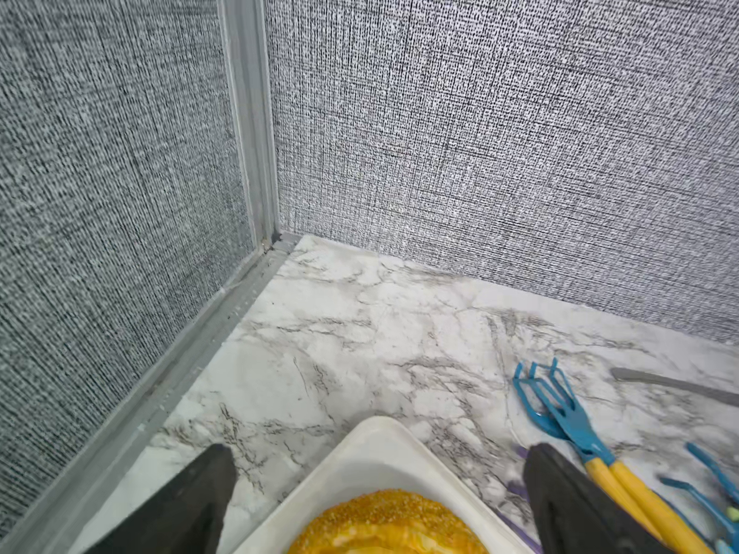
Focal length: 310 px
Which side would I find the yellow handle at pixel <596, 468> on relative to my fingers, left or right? right
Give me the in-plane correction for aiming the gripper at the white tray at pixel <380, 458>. 0.7 centimetres to the right / 18.0 centimetres down
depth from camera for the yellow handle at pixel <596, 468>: 30.1 centimetres
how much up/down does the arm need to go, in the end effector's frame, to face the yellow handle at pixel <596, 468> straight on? 20.0 centimetres down
